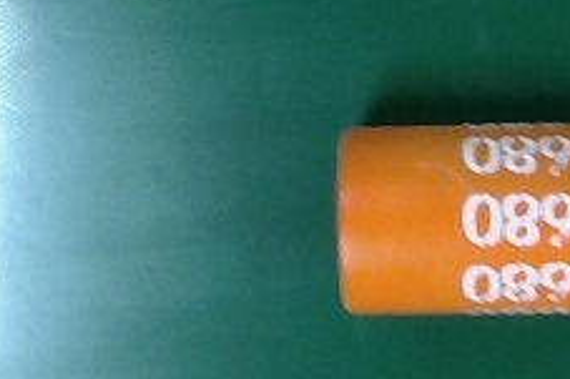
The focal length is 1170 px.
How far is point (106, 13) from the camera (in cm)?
30.0
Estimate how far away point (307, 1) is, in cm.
29.8
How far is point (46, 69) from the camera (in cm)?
30.3
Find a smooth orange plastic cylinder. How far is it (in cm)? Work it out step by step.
Location: (460, 219)
Opposite edges: (510, 124), (513, 312)
Size in pixels = sqrt((513 - 510)^2 + (312 - 124)^2) = 188 px
True size: about 4.5 cm
Distance from the camera = focal length * true size / size in pixels = 1170 * 4.5 / 188 = 28.0 cm
